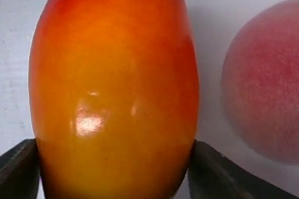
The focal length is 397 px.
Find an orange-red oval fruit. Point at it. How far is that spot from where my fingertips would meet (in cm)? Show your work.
Where the fingertips would meet: pixel (113, 147), depth: about 14.9 cm
Orange-red oval fruit: pixel (115, 96), depth: about 12.0 cm
Forward = object depth - fingertip depth = 12.0 - 14.9 = -2.9 cm
Right of the fingertips: about 0.1 cm
Down from the fingertips: about -1.9 cm
Total distance = sqrt(forward^2 + right^2 + down^2) = sqrt((-2.9)^2 + 0.1^2 + (-1.9)^2) = 3.5 cm
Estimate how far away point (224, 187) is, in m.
0.100
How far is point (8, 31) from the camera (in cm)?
22.5
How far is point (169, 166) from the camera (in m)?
0.126
